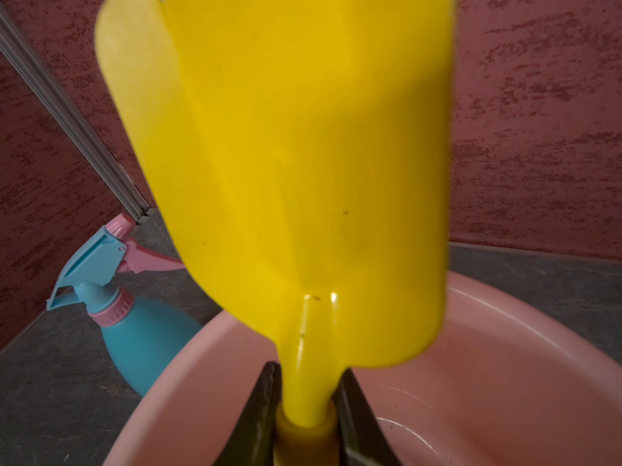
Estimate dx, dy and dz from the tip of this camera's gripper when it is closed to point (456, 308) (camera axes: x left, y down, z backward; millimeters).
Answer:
(-72, -15, -33)

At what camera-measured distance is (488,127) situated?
0.936 ft

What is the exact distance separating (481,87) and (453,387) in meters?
0.260

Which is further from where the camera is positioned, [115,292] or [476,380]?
[115,292]

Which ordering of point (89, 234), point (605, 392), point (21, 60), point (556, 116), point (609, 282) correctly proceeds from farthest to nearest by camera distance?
point (89, 234) → point (21, 60) → point (609, 282) → point (556, 116) → point (605, 392)

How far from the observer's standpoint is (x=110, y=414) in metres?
0.305

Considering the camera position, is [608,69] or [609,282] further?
[609,282]

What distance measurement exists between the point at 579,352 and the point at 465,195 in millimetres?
279

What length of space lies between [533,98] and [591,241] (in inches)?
7.88

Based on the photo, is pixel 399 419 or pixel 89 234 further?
pixel 89 234

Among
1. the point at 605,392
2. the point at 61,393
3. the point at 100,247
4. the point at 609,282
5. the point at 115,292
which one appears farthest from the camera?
the point at 61,393

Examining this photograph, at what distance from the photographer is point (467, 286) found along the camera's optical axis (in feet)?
0.423

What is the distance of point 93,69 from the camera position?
0.418 meters

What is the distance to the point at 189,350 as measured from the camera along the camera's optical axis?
13.6 cm

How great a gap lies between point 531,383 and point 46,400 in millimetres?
509

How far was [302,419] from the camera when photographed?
0.073 meters

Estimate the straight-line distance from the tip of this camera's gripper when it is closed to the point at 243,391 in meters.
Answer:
0.090

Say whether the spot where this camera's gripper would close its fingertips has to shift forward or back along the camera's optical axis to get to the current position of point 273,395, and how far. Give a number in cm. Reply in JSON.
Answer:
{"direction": "back", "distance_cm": 1.7}

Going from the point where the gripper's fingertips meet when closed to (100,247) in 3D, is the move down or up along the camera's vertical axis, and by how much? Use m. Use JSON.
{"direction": "up", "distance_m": 0.038}

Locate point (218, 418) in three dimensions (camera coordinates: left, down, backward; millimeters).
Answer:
(54, 100, -151)

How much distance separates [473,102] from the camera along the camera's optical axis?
274 millimetres

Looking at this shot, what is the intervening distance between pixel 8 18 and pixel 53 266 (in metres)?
0.403

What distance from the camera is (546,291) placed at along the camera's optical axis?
0.308 m

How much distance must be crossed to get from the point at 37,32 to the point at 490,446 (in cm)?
73.3

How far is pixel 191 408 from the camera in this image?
0.443ft

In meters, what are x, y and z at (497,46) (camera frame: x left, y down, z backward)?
(-0.169, -0.158, -0.238)

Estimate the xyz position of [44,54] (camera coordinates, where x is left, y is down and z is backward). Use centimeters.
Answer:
(46.0, -28.8, -43.2)
